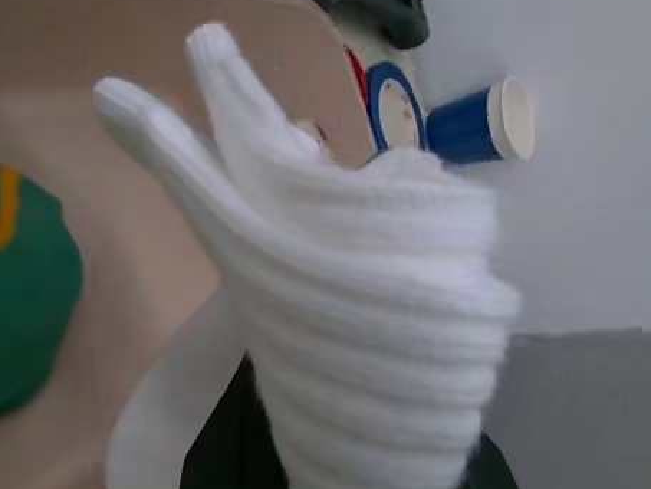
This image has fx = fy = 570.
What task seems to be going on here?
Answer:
Picking up or moving a white ribbed cloth item
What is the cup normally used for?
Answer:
It is normally used for holding drinks.
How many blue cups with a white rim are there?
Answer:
There is one blue cup with a white rim.
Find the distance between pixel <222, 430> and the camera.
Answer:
Its depth is about 0.067 m.
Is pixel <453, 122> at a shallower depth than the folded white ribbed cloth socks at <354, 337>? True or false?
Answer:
False.
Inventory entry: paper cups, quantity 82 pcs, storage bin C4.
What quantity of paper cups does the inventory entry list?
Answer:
82 pcs
